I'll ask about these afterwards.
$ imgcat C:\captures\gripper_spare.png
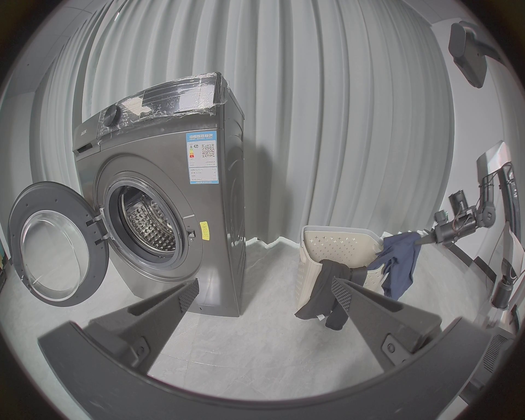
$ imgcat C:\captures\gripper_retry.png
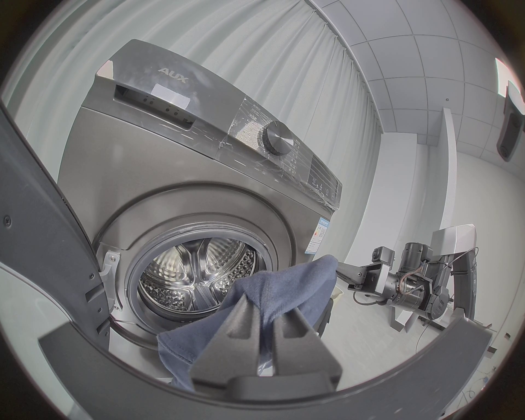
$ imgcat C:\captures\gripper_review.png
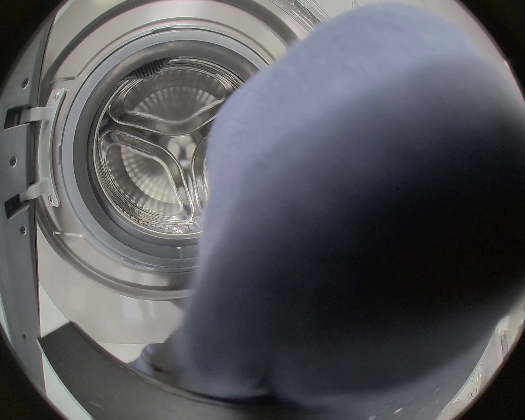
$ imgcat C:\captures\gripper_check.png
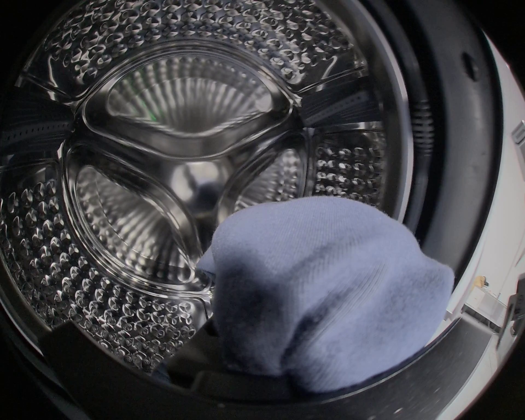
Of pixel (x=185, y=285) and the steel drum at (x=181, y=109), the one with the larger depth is pixel (x=185, y=285).
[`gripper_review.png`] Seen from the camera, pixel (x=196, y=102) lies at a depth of 32.4 cm.
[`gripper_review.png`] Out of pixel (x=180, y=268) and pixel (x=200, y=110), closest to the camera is pixel (x=180, y=268).
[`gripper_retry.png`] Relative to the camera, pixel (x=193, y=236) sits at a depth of 20.6 cm.
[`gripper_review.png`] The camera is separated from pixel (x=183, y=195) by 42.4 cm.
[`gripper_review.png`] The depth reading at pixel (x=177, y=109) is 30.4 cm.
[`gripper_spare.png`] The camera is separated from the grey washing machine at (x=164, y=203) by 31.9 cm.
